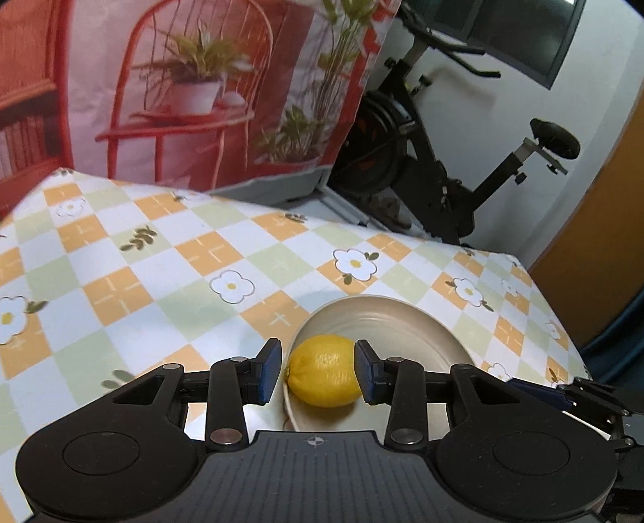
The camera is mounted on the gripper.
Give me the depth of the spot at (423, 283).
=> ~39.3 cm
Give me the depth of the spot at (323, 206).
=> ~139.9 cm
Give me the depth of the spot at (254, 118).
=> ~82.7 cm
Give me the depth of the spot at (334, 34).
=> ~78.7 cm
